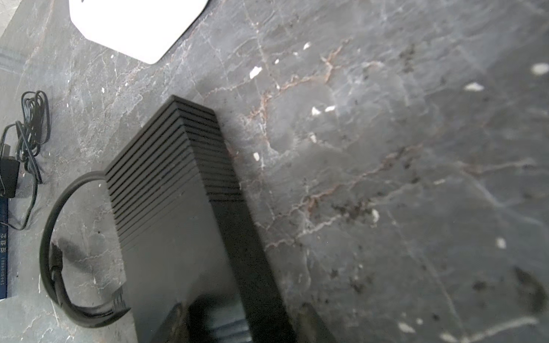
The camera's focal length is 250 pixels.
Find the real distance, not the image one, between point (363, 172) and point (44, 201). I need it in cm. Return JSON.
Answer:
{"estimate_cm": 31.2}
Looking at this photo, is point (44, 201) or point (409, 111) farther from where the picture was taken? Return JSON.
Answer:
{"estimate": "point (44, 201)"}
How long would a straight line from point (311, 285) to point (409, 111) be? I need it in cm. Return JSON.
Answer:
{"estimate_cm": 6.8}
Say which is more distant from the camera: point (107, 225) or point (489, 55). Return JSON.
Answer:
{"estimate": "point (107, 225)"}
